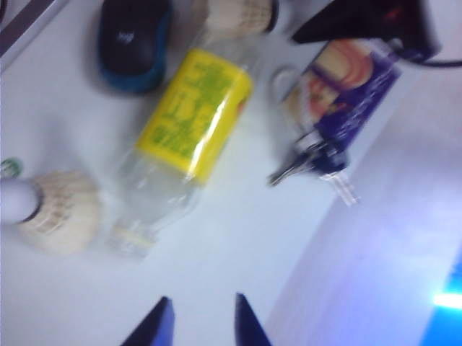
> I'd like to know the width of the bottle at 167,167. Answer in centimetres. Round it.
5 centimeters
> Please, the length of the bottle at 167,167? Answer in centimetres. Round it.
21 centimeters
> Compute the depth of the bottle at 167,167 in camera coordinates. Answer in centimetres. Round it.
22 centimeters
